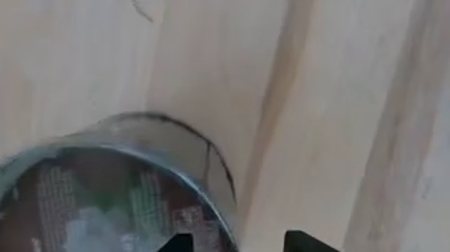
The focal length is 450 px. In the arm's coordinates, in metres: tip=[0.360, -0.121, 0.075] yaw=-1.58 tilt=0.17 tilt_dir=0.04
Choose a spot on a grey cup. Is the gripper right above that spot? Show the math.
Grey cup: at (86, 241)
Going straight down, the gripper lands at: (223, 194)
Offset right in the picture ≈ -0.036 m
Offset up in the picture ≈ 0.002 m
Picture right, in the arm's axes = (cos(yaw), sin(yaw)) = (cos(-1.58), sin(-1.58)) = (-0.009, -1.000)
Picture up, in the arm's axes = (-sin(yaw), cos(yaw)) = (1.000, -0.009)
Move = offset right × picture right + offset up × picture up = -0.036 × (-0.009, -1.000) + 0.002 × (1.000, -0.009) = (0.002, 0.036) m
Target = tip + move = (0.360, -0.121) + (0.002, 0.036) = (0.362, -0.085) m
Length of the move = √(0.002² + 0.036²) = 0.036 m
Lined up (within 0.02 m)? 0.036 ≥ 0.02, so no
